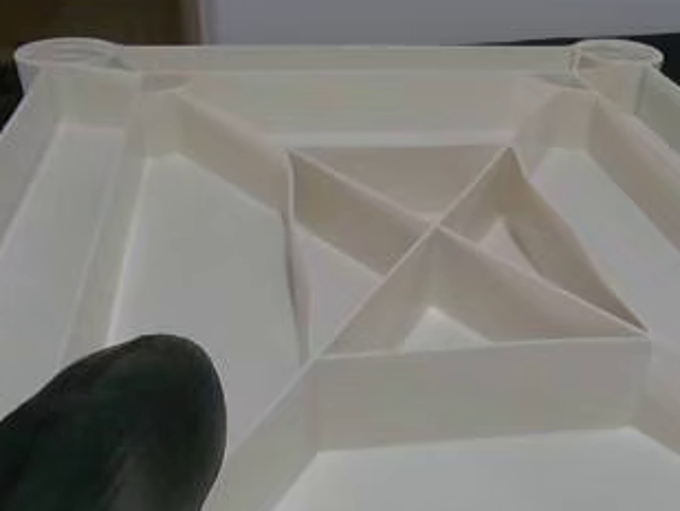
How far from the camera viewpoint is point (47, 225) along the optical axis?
344 millimetres

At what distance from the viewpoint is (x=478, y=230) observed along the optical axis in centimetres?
34.2

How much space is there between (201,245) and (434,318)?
0.310ft

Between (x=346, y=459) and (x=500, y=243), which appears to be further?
(x=500, y=243)

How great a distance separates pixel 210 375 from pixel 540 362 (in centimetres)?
15.3

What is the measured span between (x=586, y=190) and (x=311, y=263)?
14.7cm

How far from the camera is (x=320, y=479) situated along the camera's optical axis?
0.777ft

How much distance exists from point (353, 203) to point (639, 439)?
5.23 inches

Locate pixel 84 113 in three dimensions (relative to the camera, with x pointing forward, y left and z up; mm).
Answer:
(418, 114, 63)

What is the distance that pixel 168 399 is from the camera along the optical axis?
0.289 feet

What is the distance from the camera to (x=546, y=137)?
44.1 cm

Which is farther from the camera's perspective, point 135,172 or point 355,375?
point 135,172

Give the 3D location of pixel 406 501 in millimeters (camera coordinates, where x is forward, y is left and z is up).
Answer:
(229, -17, -64)

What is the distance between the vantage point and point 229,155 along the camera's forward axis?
0.38 meters

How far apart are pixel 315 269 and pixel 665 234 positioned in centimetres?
14.3

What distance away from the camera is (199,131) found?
1.309ft

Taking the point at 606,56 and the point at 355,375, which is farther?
the point at 606,56

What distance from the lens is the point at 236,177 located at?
37.8 centimetres

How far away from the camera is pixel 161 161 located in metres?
0.41

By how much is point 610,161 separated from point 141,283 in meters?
0.22

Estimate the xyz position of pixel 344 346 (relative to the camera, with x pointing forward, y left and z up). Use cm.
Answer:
(25.5, -0.1, -2.6)
